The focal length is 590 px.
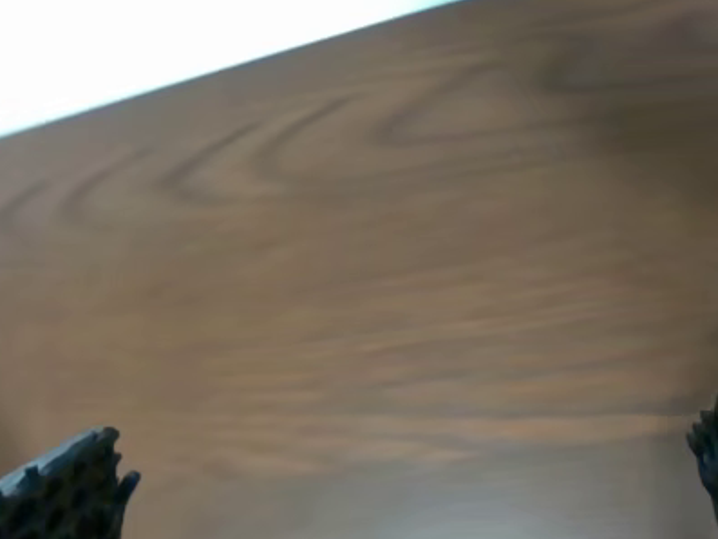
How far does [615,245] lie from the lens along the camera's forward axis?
38.3 centimetres

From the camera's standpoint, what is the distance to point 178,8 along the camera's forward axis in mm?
463

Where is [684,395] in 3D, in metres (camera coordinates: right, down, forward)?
(0.198, 0.077, 0.349)

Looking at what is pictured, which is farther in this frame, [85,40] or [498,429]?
[85,40]

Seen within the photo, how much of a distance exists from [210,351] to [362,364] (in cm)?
12.7

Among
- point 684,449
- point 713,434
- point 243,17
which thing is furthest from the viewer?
point 243,17

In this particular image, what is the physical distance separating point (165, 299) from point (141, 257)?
4.8cm

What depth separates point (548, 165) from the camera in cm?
41.1

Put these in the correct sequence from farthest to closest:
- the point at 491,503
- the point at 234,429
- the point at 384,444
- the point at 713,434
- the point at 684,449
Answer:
the point at 234,429, the point at 384,444, the point at 491,503, the point at 684,449, the point at 713,434

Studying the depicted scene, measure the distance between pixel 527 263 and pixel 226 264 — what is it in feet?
0.78

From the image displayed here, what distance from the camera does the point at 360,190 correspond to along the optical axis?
0.46 meters

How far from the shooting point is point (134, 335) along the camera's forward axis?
1.633 ft

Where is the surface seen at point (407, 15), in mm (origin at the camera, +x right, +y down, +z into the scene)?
(41, -214, 483)

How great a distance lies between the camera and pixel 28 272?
556mm

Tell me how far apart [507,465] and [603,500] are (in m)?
0.06

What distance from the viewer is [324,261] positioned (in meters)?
0.45

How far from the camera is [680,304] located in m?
0.36

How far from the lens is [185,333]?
0.48 m

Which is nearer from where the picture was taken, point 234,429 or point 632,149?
point 632,149

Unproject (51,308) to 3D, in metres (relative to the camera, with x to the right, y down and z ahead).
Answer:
(-0.273, 0.034, 0.536)

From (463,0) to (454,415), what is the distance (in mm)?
327

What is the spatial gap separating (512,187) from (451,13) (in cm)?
16.3

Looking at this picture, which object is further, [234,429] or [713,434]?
[234,429]
